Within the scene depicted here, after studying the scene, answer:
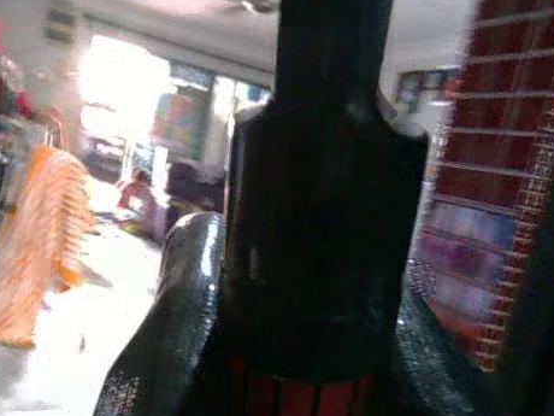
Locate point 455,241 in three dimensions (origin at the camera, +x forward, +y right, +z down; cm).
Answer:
(72.0, 25.6, 4.9)

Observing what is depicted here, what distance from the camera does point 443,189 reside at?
0.754m

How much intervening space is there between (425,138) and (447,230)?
2.338 ft

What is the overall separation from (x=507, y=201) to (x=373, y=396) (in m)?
0.670

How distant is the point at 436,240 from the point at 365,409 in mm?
726

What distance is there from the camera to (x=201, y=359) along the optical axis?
5.7 cm

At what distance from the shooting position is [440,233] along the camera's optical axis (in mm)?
745

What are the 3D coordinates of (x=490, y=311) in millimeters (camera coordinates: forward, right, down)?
(660, 282, 138)

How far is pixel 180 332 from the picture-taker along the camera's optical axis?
60 millimetres

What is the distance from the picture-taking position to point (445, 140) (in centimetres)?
77.0

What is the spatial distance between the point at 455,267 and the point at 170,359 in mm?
713

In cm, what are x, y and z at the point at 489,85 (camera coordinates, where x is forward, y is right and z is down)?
(71.4, 29.5, -17.0)

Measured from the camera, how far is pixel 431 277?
746 mm

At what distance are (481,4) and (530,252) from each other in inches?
14.32

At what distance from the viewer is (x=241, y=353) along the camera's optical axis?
60mm

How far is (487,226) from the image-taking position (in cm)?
68.2

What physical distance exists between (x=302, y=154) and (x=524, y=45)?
0.724m

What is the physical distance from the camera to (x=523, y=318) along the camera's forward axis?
0.659m
